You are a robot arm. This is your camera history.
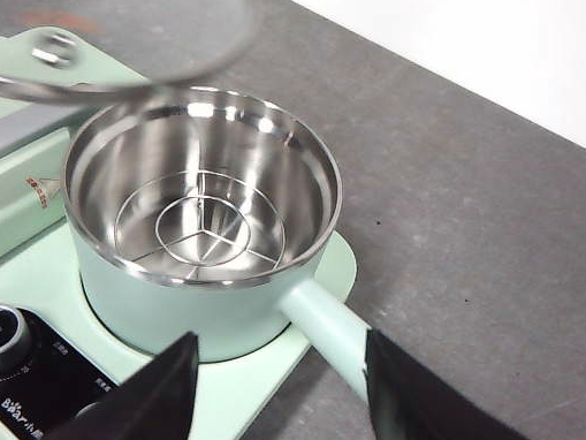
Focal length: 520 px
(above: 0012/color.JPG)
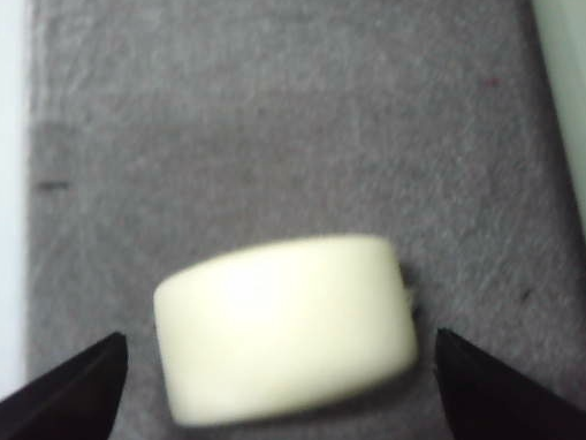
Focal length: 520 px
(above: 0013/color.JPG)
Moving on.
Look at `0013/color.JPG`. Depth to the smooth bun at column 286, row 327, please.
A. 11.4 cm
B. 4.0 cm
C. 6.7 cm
A. 11.4 cm
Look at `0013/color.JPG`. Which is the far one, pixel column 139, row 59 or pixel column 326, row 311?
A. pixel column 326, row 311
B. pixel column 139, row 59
B. pixel column 139, row 59
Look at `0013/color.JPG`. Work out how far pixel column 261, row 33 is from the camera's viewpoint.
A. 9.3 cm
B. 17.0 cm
B. 17.0 cm
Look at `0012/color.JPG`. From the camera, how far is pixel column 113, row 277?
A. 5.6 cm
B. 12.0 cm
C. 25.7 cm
C. 25.7 cm
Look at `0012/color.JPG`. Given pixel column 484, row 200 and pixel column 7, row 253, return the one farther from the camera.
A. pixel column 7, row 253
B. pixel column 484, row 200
B. pixel column 484, row 200
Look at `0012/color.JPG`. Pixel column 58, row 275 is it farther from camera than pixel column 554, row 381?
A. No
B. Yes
A. No
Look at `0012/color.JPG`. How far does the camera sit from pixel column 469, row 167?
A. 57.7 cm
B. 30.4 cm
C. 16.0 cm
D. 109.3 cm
A. 57.7 cm
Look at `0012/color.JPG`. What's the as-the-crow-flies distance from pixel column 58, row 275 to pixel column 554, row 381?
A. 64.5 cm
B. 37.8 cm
B. 37.8 cm
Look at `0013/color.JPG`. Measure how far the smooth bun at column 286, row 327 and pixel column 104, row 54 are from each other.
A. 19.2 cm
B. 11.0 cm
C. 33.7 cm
B. 11.0 cm
